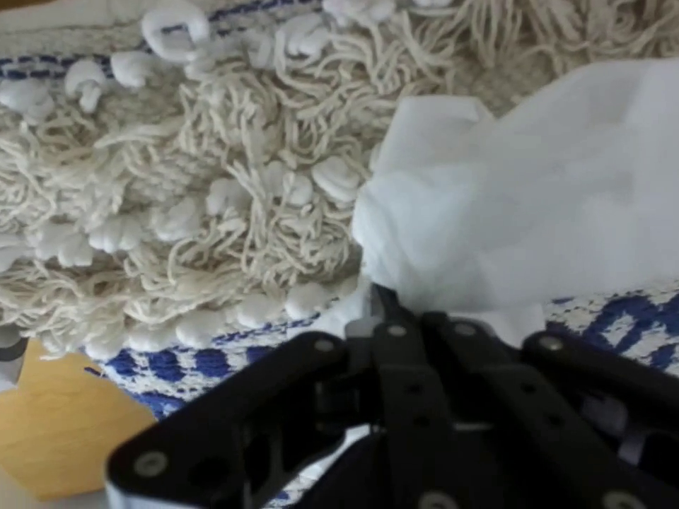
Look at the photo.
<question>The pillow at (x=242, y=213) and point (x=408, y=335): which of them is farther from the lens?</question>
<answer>The farther one is the pillow at (x=242, y=213).</answer>
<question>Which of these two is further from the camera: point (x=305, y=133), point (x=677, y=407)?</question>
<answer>Point (x=305, y=133) is the farther one.</answer>
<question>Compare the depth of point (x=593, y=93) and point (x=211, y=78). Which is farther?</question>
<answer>Point (x=593, y=93), it's more distant.</answer>
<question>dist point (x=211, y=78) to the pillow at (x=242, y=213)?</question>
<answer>About 4.1 centimetres.</answer>
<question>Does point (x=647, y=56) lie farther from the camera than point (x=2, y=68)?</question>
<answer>Yes.</answer>
